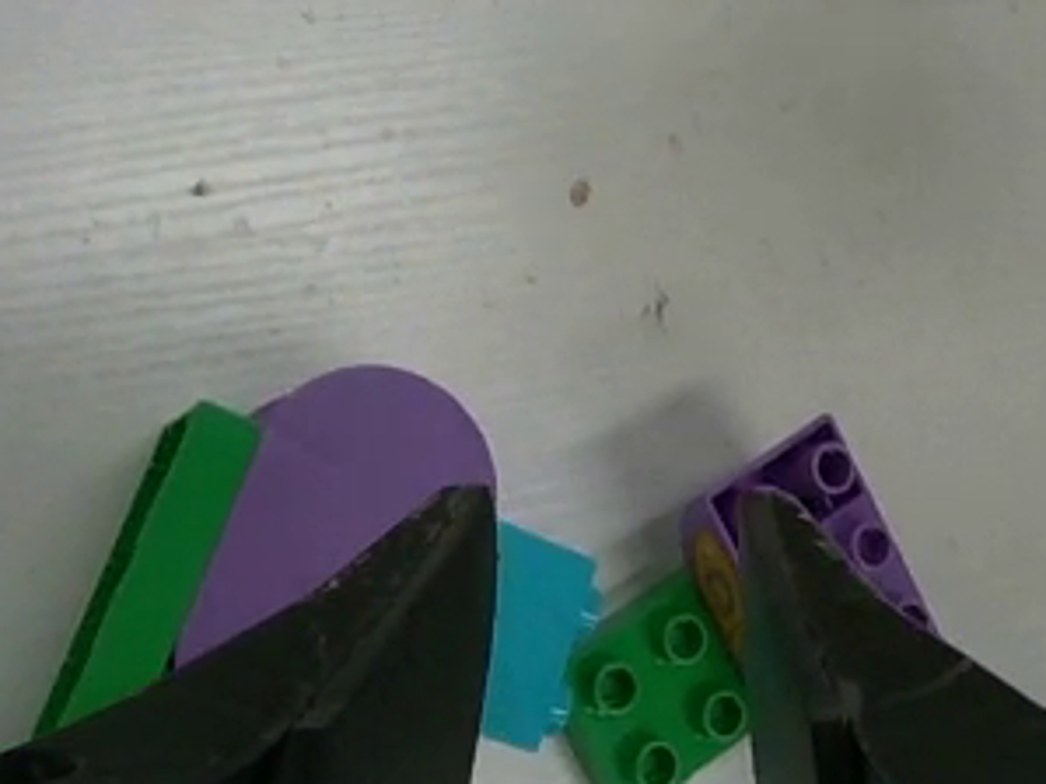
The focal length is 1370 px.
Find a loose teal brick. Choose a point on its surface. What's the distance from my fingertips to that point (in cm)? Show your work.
Where the fingertips would meet: at (632, 519), depth ≈ 14.9 cm
Loose teal brick: at (540, 631), depth ≈ 21.3 cm
Ahead = object depth − fingertip depth = 21.3 − 14.9 = 6.4 cm
Right of the fingertips ≈ -1.7 cm
Down from the fingertips ≈ 2.5 cm
Distance = √(ahead² + right² + down²) = √(6.4² + (-1.7)² + 2.5²) = 7.1 cm
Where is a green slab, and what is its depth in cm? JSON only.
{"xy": [138, 603], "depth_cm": 18.5}
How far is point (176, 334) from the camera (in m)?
0.222
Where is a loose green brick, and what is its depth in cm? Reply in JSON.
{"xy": [662, 701], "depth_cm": 24.6}
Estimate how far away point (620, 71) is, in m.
0.270
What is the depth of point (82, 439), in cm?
21.3
